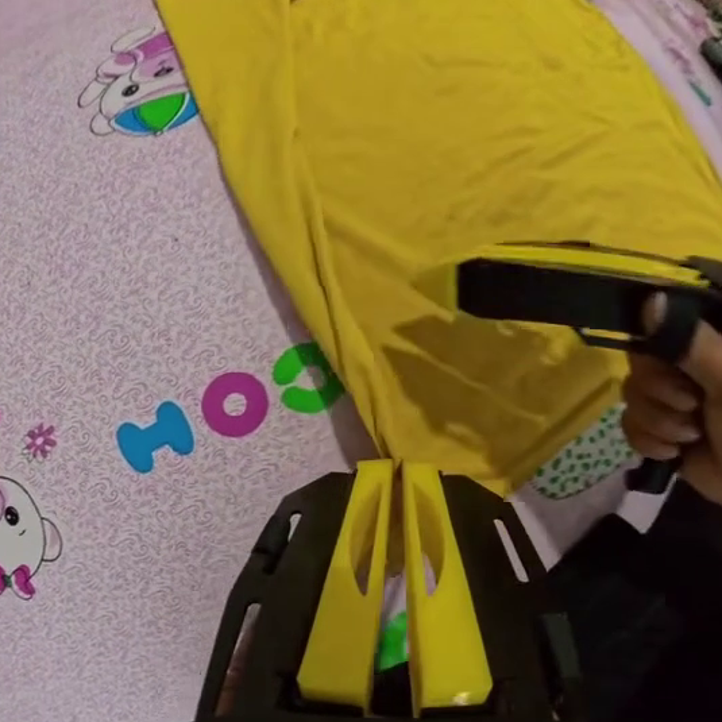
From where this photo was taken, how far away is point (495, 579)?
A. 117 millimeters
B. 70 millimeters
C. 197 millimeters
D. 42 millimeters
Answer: B.
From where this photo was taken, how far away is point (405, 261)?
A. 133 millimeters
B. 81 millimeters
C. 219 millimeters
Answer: C.
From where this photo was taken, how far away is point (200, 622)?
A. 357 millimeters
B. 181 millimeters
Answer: B.
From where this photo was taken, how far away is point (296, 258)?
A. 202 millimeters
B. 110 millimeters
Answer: A.
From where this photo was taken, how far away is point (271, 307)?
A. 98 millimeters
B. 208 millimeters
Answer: B.
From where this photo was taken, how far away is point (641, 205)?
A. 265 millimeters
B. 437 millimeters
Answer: A.
